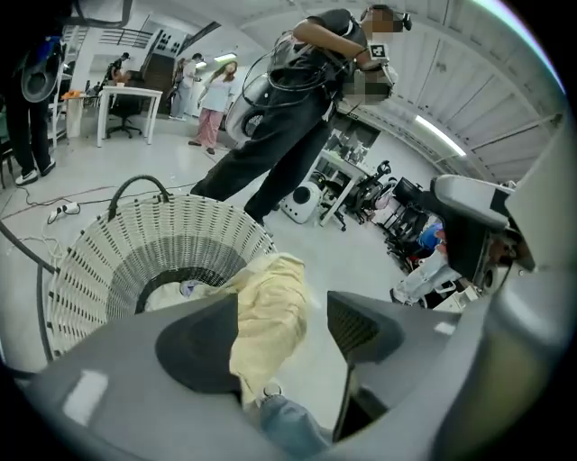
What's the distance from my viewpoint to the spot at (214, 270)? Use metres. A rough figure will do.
0.46 metres
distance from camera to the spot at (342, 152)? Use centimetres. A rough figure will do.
162 centimetres
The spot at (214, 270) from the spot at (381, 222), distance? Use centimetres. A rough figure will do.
491 centimetres
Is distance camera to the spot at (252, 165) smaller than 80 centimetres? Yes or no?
yes
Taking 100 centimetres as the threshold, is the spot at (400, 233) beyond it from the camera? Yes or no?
yes
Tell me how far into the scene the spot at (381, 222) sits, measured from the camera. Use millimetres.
3920 millimetres
